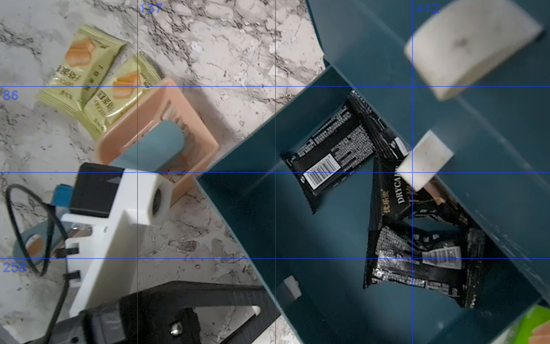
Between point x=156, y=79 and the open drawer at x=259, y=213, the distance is 6.5 inches.
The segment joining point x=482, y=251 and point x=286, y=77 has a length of 8.4 inches.
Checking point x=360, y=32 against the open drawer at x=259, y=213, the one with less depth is point x=360, y=32.
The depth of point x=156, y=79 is 12.8 inches.
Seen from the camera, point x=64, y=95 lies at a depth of 13.7 inches.
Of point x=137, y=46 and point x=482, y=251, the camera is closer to point x=482, y=251.
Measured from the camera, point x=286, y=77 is 11.3 inches away.
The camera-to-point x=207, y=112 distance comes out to 12.1 inches.
